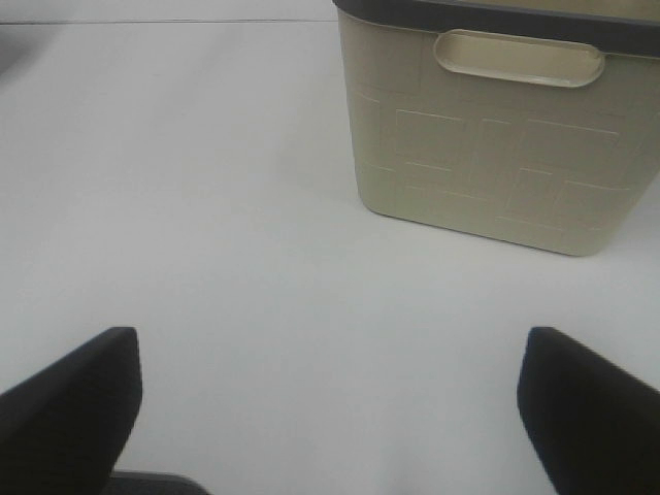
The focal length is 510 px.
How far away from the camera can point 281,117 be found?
22.66 inches

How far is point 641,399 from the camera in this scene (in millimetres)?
86

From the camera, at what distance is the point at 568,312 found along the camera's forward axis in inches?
15.69

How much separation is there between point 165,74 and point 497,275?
1.522 ft

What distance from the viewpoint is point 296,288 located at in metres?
0.426

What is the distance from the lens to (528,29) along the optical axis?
28.1 cm

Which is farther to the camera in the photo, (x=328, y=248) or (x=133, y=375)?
(x=328, y=248)

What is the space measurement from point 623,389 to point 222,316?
353mm

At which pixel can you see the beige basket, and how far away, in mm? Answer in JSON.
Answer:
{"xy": [495, 134], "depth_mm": 347}

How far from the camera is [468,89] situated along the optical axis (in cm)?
32.3

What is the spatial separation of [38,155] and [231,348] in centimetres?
32.7

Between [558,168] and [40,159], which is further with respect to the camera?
[40,159]

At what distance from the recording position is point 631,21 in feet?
0.867

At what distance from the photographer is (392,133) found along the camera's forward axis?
376 millimetres

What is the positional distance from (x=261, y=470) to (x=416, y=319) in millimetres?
155

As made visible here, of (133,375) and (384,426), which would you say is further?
(384,426)

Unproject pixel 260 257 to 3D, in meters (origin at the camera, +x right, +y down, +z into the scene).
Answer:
(-0.061, 0.024, 0.448)

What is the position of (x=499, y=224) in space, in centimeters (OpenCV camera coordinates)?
(13.9, -0.4, 42.3)
